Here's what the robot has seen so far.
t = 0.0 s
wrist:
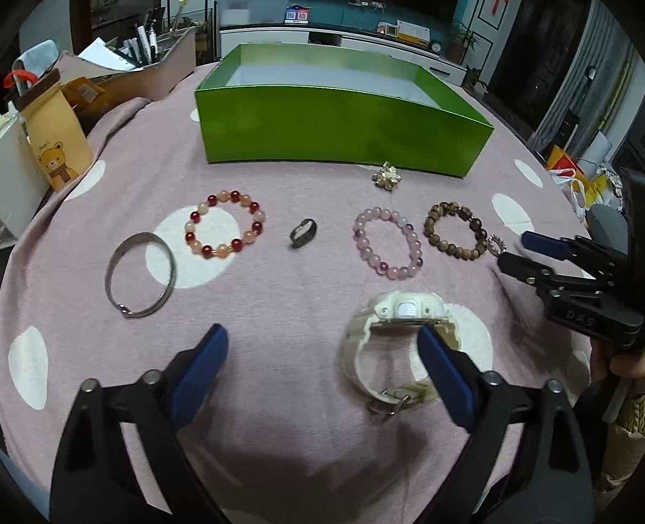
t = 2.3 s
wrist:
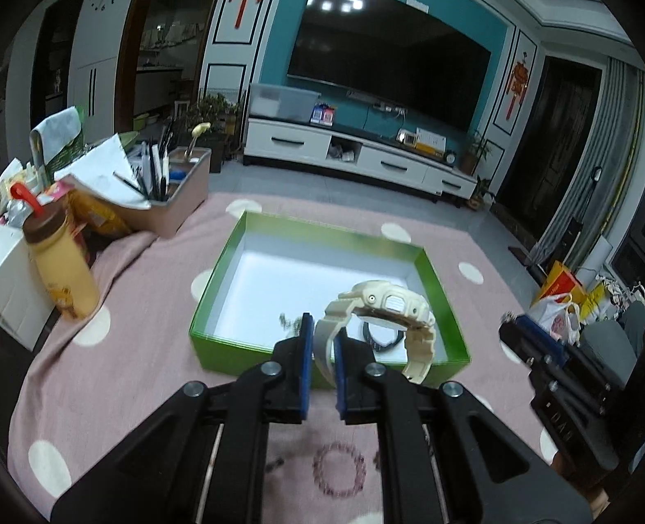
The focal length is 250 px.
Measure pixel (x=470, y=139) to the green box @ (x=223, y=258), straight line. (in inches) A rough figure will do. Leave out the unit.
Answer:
101
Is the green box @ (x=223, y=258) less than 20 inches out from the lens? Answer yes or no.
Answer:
yes
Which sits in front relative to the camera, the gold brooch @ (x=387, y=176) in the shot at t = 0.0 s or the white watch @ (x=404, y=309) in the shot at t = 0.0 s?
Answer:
white watch
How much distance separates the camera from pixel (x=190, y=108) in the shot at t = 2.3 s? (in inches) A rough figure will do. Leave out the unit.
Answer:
55
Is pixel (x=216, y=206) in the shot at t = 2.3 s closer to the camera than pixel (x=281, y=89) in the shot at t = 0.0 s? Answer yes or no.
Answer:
no
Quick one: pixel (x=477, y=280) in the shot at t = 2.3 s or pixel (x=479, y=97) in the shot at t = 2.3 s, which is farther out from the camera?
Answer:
pixel (x=479, y=97) in the shot at t = 2.3 s
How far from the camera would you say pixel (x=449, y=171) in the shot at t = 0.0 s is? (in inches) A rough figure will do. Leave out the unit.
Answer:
9
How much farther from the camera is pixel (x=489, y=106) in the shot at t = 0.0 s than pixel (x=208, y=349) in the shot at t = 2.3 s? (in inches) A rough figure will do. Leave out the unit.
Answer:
70
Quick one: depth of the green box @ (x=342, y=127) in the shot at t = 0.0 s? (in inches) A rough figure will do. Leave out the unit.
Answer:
7
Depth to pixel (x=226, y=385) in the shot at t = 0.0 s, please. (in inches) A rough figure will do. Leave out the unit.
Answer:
5
